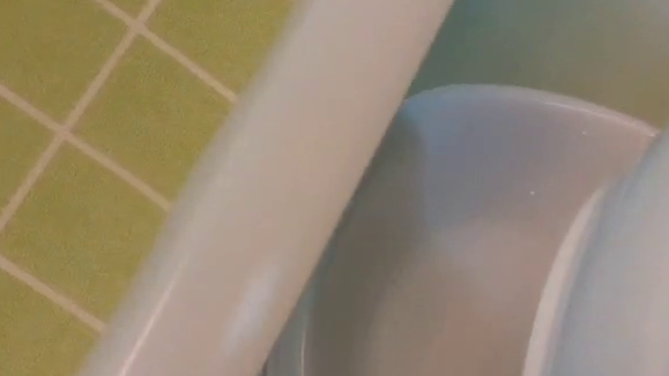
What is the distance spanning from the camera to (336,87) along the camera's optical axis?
0.479ft

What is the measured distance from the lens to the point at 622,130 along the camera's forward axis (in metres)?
0.270

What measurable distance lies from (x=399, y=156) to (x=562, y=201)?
4.7cm

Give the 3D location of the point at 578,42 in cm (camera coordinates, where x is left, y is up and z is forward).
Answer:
(-8.0, 4.8, 35.9)

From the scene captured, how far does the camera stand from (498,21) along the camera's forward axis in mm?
349

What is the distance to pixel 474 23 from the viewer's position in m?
0.345

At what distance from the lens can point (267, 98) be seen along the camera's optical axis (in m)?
0.142

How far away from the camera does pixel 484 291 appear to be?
0.269 meters

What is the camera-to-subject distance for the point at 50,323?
10.66 inches

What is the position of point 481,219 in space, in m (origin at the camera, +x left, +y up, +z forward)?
(-0.037, -0.008, 0.269)

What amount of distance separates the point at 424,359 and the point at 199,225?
0.138 metres

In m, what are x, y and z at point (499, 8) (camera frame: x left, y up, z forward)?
(-0.053, 0.058, 0.350)

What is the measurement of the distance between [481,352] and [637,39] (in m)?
0.153

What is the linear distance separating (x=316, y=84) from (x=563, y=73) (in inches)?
8.83

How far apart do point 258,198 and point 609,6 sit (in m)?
0.259

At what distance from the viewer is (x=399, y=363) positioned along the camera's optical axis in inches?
10.13

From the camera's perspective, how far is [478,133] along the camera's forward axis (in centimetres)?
25.9
